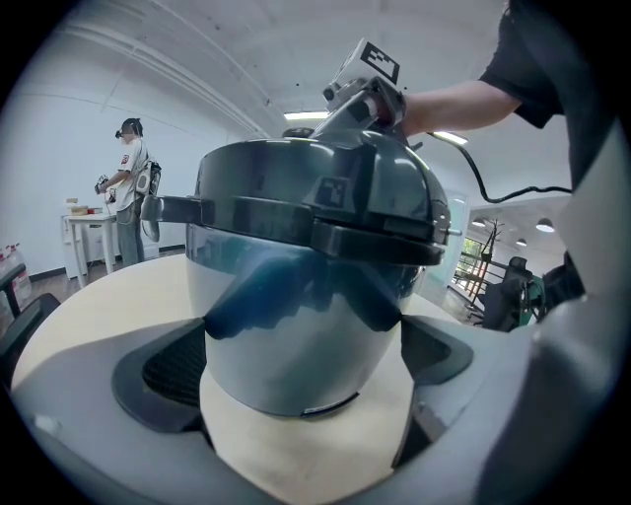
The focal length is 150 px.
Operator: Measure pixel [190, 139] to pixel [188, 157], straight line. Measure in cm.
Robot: I'd say 33.8 centimeters.
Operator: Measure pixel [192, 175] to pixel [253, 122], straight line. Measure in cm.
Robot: I'd say 167.9 centimeters.
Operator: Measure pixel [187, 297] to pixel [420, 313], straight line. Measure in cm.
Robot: I'd say 62.9 centimeters.
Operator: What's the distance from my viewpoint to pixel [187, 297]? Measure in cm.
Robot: Pixel [187, 297] sits about 26.8 centimeters away.
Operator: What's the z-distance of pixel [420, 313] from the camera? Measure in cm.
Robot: That's 38.0 centimeters.
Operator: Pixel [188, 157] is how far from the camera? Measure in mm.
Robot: Close to 1948 millimeters.
